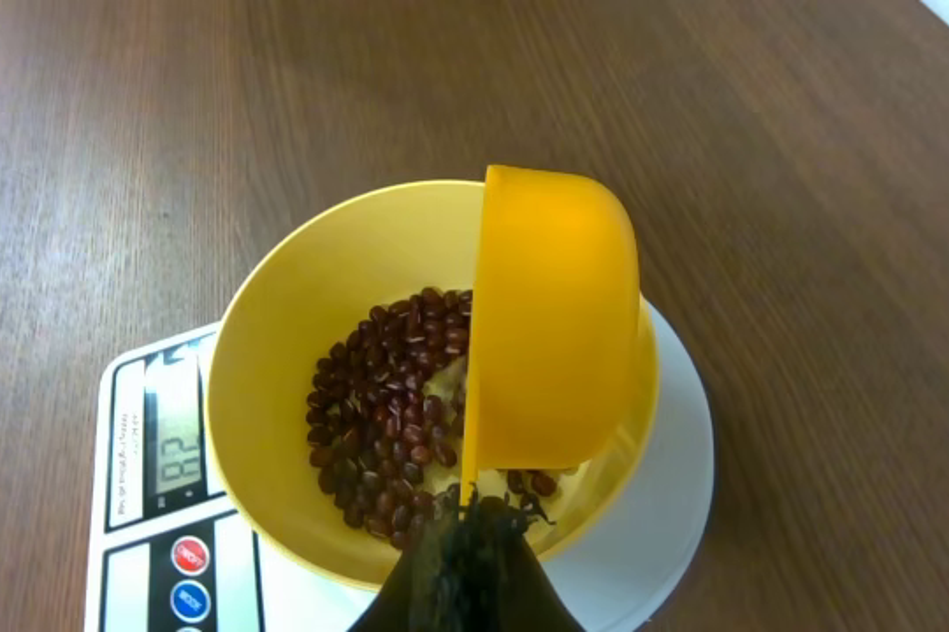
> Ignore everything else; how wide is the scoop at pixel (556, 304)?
I'd estimate 2.9 cm.
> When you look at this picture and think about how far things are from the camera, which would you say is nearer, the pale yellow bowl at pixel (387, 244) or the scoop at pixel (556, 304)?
The scoop, it seems.
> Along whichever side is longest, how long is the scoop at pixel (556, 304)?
I'd say 5.6 cm.
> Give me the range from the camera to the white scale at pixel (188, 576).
Estimated at 18.6 cm.
